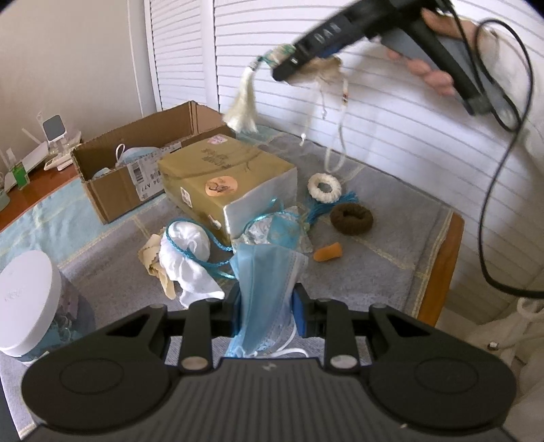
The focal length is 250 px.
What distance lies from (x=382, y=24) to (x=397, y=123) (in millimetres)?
207

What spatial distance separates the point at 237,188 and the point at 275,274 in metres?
0.113

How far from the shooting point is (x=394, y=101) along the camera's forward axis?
299 millimetres

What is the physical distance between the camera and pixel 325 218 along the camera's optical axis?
0.918 feet

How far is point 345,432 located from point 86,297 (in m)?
0.261

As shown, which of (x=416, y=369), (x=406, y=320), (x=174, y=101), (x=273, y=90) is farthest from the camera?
(x=174, y=101)

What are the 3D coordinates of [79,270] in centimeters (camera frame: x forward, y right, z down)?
(22.3, -21.3, 4.8)

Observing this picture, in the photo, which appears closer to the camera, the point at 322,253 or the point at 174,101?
the point at 322,253

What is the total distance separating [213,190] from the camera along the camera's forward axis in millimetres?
219

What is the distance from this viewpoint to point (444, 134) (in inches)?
10.62

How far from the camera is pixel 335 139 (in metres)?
0.409

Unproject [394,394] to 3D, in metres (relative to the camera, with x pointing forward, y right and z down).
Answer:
(0.044, 0.029, 0.038)

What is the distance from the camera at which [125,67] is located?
0.702 metres

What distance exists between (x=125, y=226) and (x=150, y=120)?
0.200 meters

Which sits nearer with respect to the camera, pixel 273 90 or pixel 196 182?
pixel 196 182

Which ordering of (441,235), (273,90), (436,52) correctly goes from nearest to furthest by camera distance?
(436,52)
(441,235)
(273,90)

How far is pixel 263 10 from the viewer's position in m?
0.336

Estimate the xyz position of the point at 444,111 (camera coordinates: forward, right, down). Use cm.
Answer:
(25.3, 23.5, -15.7)

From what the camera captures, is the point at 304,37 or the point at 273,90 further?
the point at 273,90

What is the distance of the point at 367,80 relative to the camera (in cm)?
30.8

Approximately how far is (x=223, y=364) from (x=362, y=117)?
1.286 ft

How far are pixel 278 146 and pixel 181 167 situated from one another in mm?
193

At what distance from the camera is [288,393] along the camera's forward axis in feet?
0.161
